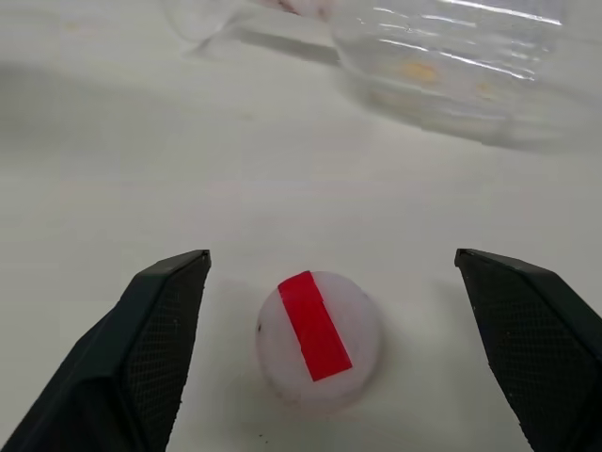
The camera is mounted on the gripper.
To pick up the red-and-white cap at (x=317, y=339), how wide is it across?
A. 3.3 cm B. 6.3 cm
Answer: A
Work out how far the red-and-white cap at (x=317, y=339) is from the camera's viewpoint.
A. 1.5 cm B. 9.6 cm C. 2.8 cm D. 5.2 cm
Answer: B
